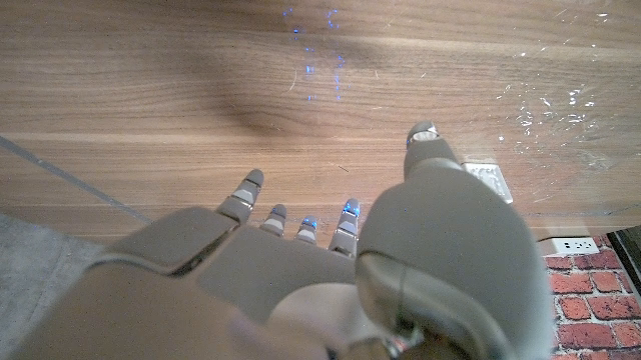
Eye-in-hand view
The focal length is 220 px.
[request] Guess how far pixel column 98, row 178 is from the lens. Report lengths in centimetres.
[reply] 30.4cm
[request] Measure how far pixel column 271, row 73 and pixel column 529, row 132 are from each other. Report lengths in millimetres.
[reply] 287mm
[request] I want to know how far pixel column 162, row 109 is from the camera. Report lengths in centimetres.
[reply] 20.6cm
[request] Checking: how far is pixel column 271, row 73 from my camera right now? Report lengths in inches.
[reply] 7.0in
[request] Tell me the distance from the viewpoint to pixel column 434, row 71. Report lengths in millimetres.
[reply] 182mm
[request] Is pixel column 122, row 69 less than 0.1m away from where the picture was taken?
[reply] nope
